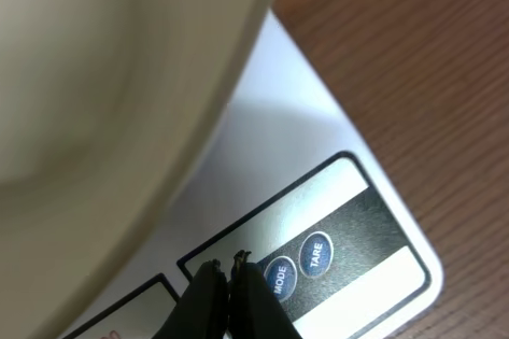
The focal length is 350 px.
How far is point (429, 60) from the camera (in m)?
0.137
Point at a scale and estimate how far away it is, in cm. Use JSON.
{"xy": [287, 196], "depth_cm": 11.5}
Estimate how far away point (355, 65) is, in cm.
13.8
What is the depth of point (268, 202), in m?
0.115
